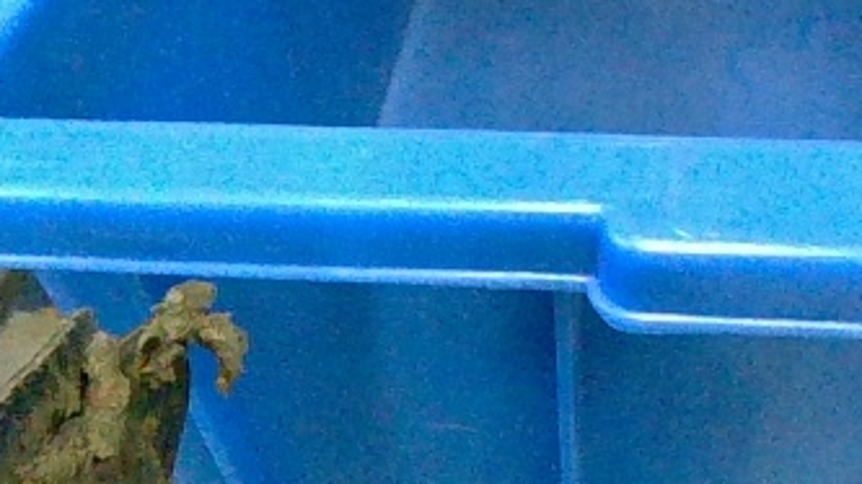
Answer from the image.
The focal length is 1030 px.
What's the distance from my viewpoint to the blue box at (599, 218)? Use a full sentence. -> The blue box at (599, 218) sits 5.2 inches from the camera.
